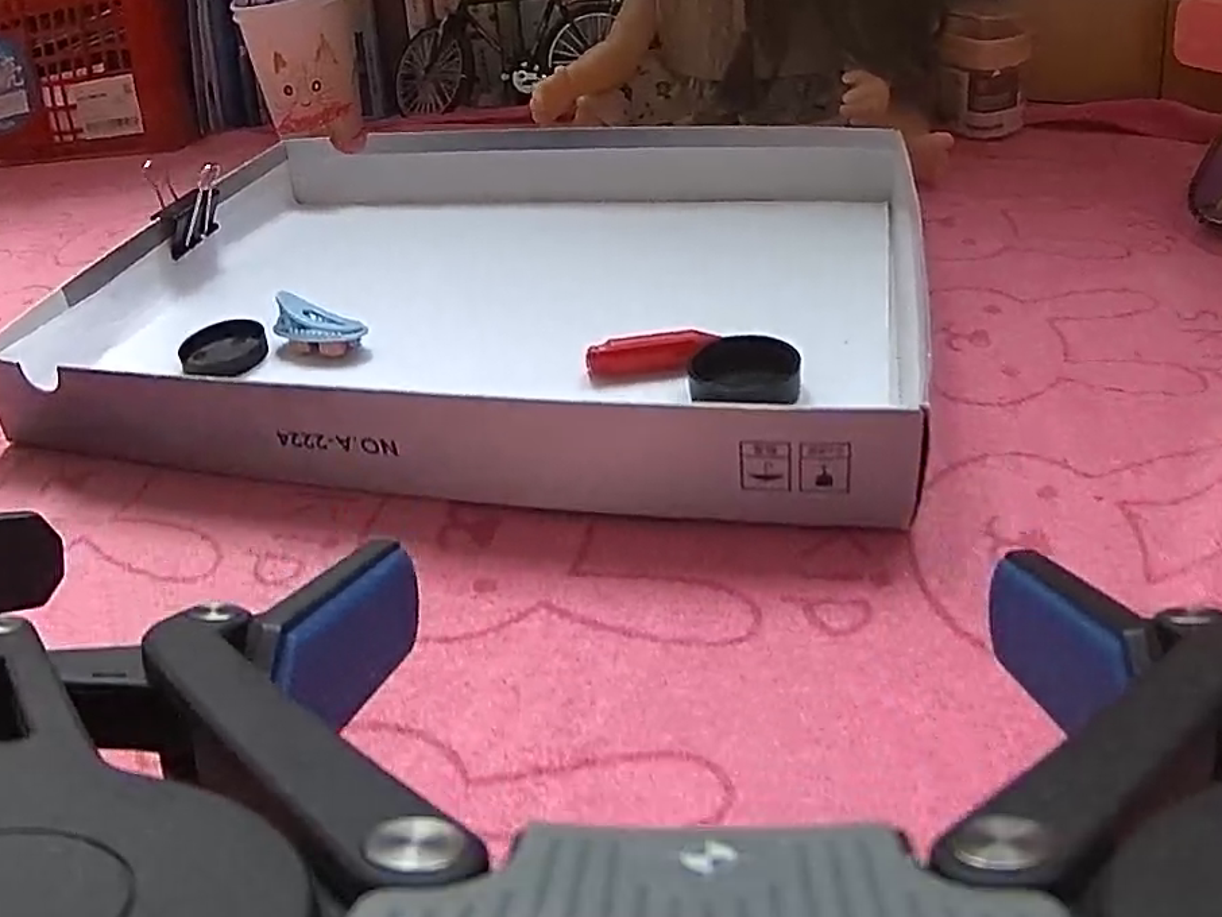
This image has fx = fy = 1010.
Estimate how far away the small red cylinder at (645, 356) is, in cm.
31.9
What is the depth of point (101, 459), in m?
0.279
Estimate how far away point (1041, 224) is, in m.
0.417
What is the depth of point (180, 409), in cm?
25.9
